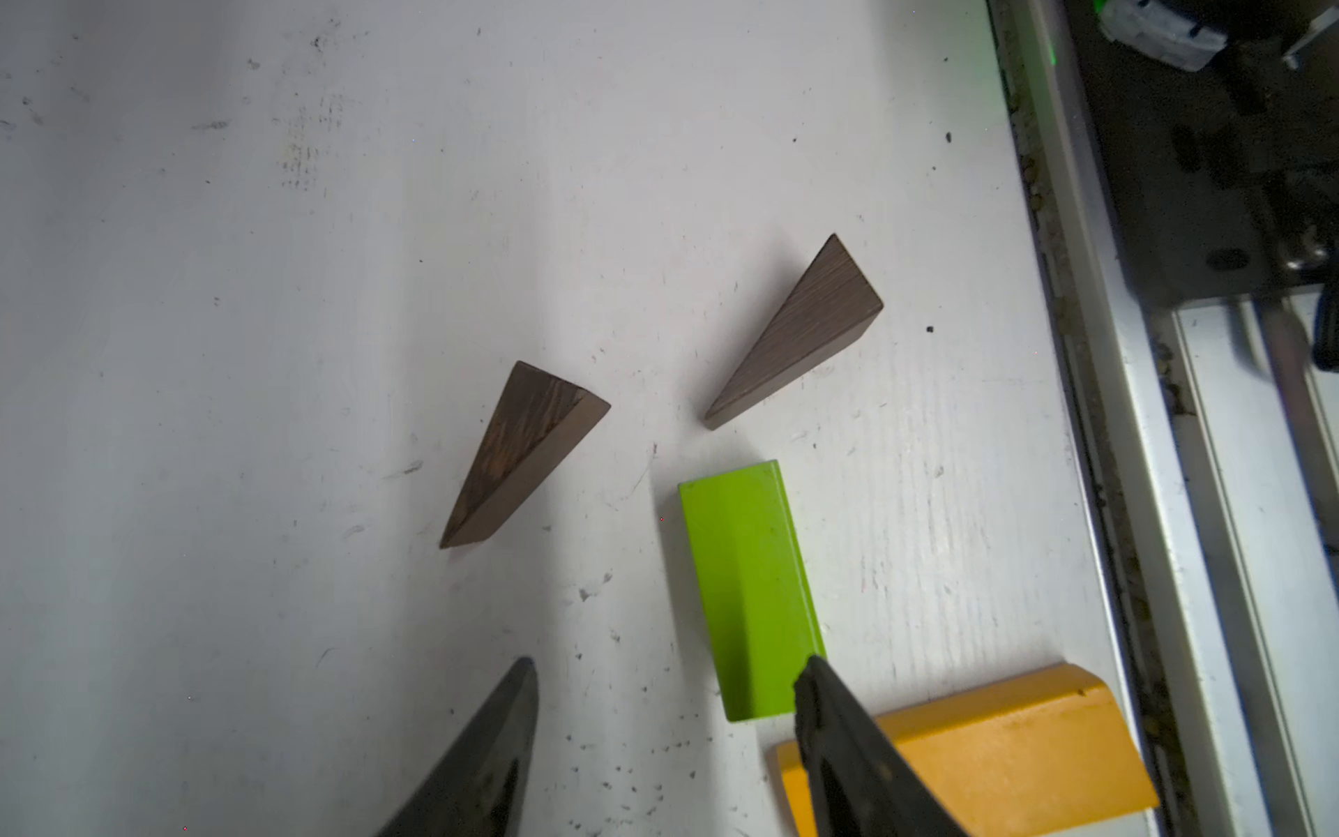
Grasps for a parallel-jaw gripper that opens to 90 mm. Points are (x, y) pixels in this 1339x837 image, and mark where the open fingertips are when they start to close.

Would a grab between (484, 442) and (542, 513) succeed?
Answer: Yes

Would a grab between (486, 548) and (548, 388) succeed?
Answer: No

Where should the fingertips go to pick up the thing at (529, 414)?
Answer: [[483, 377], [569, 534]]

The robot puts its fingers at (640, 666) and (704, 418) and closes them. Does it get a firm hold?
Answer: No

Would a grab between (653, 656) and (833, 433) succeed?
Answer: Yes

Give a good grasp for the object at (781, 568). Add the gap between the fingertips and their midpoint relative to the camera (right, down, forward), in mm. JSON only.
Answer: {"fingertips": [[672, 590], [833, 557]], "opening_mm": 52, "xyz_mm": [27, 49, 149]}

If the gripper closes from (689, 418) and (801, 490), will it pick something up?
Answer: No

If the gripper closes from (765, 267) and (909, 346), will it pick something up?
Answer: Yes

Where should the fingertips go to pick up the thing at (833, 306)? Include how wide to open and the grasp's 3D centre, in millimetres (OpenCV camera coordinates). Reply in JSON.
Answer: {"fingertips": [[738, 326], [844, 402]], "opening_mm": 42, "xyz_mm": [41, -14, 157]}

